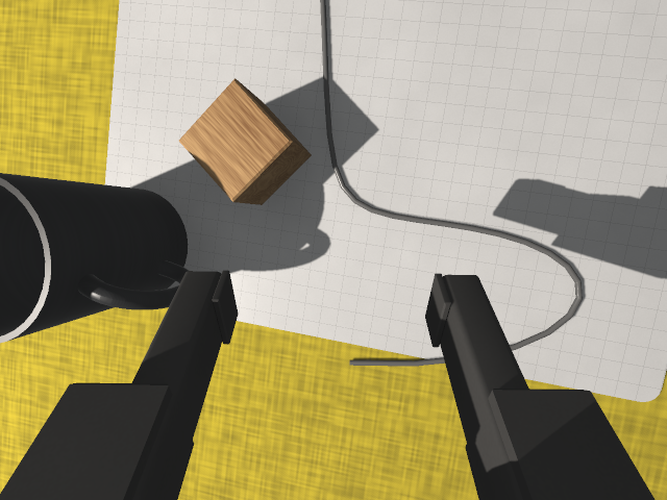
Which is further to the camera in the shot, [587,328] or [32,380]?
[32,380]

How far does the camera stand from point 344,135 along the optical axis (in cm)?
24.5

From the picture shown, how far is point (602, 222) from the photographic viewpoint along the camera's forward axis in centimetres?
22.4

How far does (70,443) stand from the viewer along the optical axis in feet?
0.244

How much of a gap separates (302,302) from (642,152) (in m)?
0.224

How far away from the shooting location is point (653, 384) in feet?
0.743

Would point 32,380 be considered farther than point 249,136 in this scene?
Yes

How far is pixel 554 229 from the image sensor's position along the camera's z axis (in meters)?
0.229

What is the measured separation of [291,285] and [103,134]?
178 mm

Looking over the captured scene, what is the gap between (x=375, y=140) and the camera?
0.794 ft

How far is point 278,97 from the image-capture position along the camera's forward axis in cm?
25.0

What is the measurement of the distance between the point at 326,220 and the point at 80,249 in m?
0.138

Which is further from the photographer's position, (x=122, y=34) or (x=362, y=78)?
(x=122, y=34)

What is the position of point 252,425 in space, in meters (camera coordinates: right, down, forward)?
(-0.059, 0.128, 0.275)

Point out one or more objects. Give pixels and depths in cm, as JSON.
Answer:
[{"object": "mug", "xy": [83, 251], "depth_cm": 18.1}, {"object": "block", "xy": [244, 146], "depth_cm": 20.8}]

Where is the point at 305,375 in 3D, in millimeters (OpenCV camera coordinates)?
(-19, 88, 265)

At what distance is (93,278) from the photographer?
0.598 ft

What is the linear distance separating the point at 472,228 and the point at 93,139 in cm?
27.6
